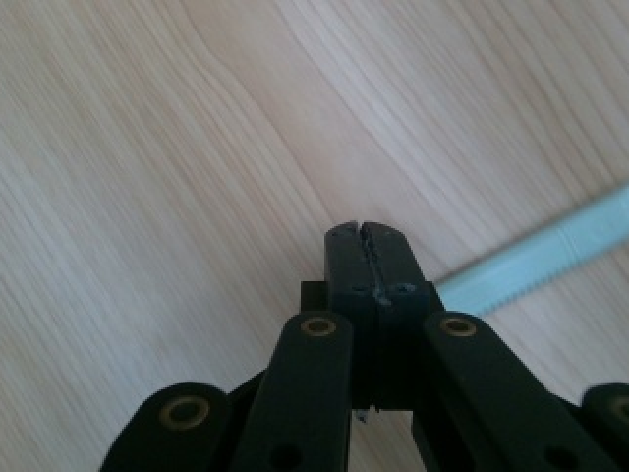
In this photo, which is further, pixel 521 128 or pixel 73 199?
pixel 73 199

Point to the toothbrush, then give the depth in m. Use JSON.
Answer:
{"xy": [600, 231], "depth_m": 0.134}

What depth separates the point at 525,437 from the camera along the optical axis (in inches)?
1.96

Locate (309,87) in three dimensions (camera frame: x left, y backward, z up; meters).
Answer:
(0.002, -0.148, 0.051)

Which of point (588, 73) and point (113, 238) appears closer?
point (588, 73)

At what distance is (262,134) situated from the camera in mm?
152

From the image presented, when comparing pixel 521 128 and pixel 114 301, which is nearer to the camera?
pixel 521 128

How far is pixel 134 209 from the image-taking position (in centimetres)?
16.0

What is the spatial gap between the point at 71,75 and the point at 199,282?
0.09m

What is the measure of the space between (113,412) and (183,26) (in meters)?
0.14

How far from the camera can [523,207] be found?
0.462 feet

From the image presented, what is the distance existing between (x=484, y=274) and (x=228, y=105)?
10.6cm

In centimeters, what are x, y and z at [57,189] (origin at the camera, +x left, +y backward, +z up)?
(9.7, -16.3, 1.7)

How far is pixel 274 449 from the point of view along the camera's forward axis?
50 mm

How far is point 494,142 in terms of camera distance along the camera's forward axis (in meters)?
0.14

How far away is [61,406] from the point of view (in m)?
0.17

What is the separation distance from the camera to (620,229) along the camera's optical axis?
0.13 metres

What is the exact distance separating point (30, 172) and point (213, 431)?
15.3cm
